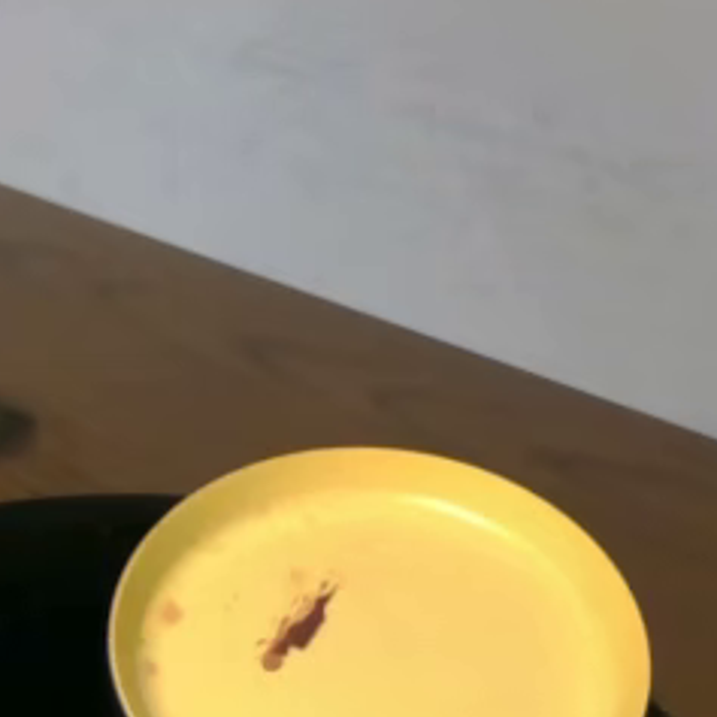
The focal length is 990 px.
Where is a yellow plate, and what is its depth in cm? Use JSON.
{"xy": [385, 651], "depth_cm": 36.1}
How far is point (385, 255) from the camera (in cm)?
64.9
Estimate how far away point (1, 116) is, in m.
0.720
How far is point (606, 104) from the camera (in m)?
0.561
